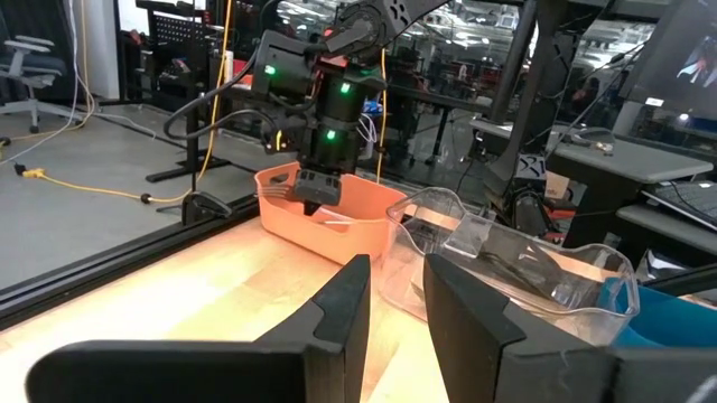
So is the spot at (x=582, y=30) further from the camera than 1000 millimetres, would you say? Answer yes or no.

No

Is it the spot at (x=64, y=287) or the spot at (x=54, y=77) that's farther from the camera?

the spot at (x=54, y=77)

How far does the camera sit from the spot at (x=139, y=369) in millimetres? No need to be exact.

It's 35 millimetres away.

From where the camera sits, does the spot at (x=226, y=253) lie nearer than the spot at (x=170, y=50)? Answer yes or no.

Yes

